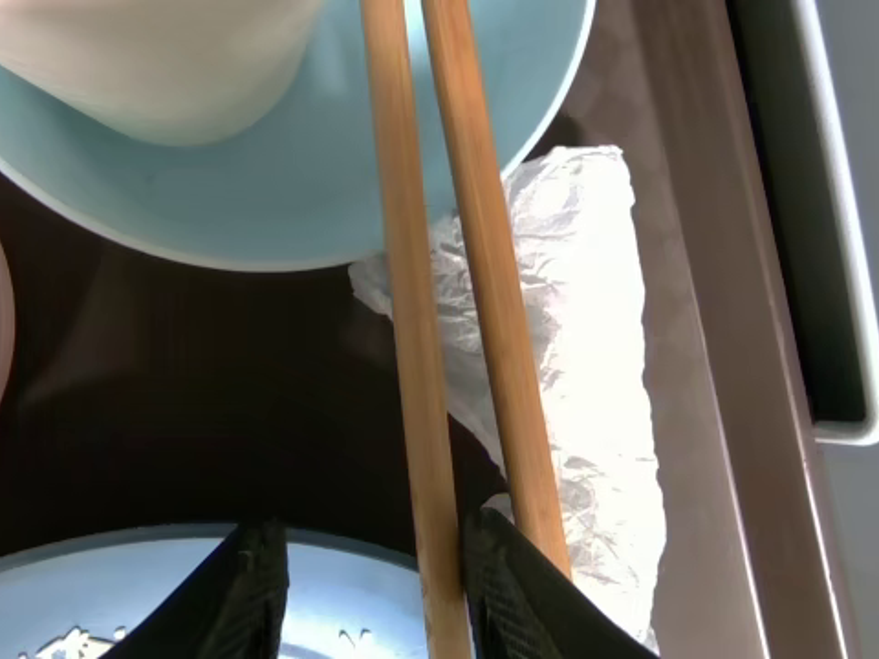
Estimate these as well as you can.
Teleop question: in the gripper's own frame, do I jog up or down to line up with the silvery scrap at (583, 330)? Up
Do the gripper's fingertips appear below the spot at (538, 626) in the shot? No
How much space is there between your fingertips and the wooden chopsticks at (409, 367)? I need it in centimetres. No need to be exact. 3cm
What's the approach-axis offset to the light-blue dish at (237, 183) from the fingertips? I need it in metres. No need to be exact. 0.06m
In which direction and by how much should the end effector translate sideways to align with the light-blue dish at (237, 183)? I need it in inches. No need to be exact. 1in to the left
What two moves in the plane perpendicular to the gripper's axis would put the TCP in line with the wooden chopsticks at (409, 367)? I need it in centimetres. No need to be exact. 1cm to the right / 3cm up
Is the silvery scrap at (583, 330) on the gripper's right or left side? Right
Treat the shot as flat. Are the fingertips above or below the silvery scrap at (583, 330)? Below
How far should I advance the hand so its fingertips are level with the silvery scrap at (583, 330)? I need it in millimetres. 34mm
